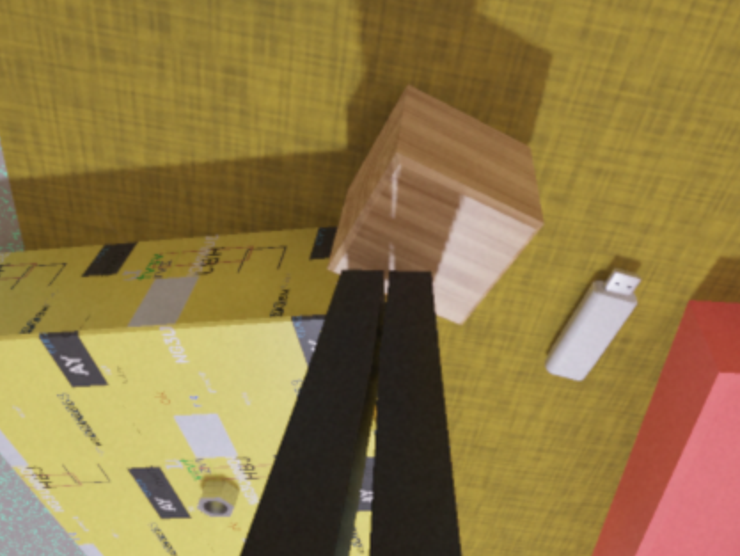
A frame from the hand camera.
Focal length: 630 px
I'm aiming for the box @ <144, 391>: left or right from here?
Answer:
Left.
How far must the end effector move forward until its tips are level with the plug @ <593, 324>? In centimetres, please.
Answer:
3.2 cm.
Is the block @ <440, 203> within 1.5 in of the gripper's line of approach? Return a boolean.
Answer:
True
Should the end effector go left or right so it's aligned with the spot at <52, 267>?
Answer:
Left.
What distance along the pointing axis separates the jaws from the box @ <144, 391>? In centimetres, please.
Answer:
0.5 cm.
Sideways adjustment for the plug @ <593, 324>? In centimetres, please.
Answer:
Right 5.3 cm.
